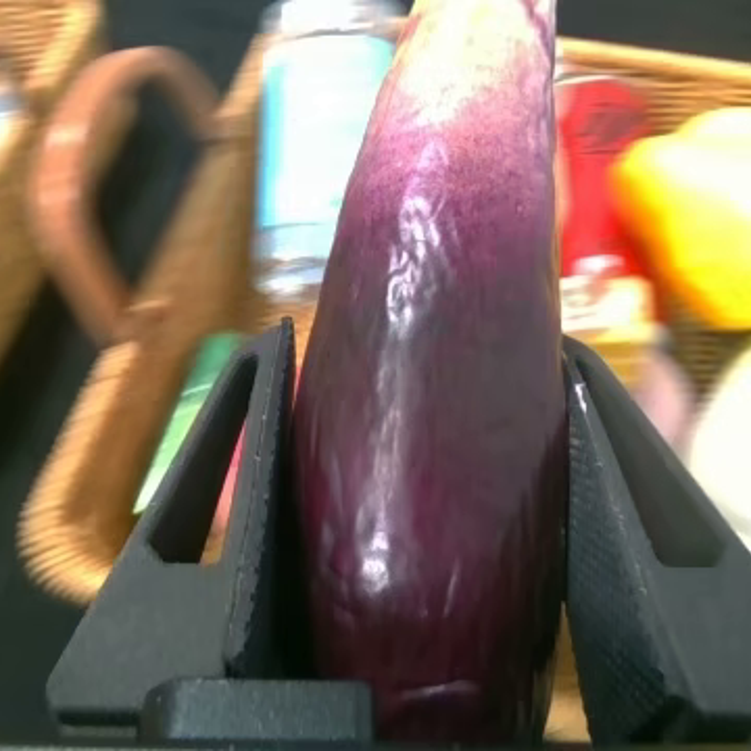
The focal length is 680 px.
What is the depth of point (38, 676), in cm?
25.7
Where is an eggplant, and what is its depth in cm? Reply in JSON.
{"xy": [430, 409], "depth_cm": 8.8}
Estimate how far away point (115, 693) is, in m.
0.065
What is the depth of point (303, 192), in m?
0.281
